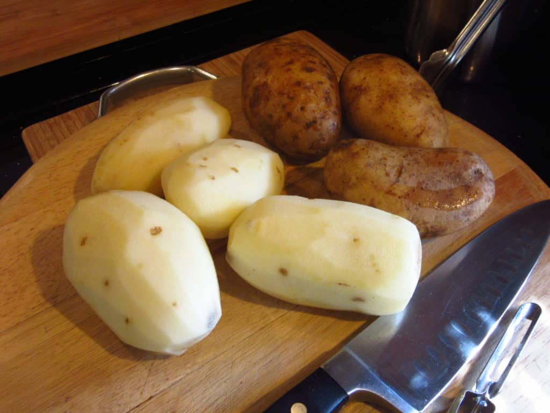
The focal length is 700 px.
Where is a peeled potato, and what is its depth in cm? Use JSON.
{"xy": [326, 253], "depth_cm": 38.9}
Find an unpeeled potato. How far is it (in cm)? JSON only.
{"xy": [411, 182], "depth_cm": 43.6}
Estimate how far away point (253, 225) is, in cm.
40.1
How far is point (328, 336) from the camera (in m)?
0.412
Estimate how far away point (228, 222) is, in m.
0.422
